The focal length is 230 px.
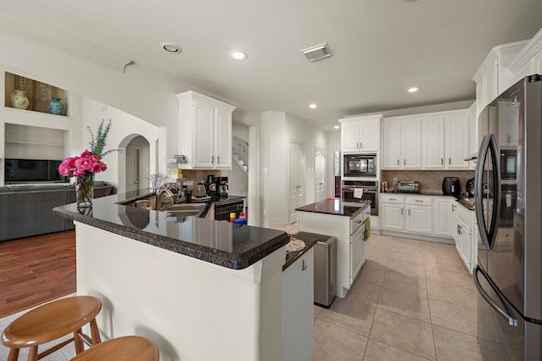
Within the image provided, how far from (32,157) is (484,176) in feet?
34.0

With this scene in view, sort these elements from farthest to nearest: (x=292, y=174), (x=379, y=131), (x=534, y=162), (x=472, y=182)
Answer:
(x=292, y=174), (x=379, y=131), (x=472, y=182), (x=534, y=162)

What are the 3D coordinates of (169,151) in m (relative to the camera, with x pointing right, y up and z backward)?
(-1.53, 0.45, -3.52)

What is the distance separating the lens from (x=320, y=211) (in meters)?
2.46

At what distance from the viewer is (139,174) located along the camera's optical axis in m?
7.25

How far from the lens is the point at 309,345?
141 cm

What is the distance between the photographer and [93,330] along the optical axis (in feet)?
4.18

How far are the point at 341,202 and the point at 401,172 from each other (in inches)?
109

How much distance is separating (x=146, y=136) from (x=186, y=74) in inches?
110

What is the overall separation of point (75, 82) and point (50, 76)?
0.64 ft

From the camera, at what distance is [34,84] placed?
6995 millimetres

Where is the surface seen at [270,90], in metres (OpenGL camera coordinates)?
(0.00, 1.55, -3.80)

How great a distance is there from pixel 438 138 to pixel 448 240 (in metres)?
1.92

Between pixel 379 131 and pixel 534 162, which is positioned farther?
pixel 379 131

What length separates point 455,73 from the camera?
2.99 m

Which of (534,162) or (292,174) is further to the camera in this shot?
(292,174)

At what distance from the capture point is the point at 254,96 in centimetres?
417

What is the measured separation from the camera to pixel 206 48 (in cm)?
254

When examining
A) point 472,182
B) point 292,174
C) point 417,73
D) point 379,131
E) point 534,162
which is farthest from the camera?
point 292,174

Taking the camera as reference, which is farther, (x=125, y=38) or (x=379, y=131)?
(x=379, y=131)

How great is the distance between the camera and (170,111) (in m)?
3.49

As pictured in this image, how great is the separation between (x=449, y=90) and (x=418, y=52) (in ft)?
5.65

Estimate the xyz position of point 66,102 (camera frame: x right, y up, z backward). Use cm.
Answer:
(-640, 248, -733)
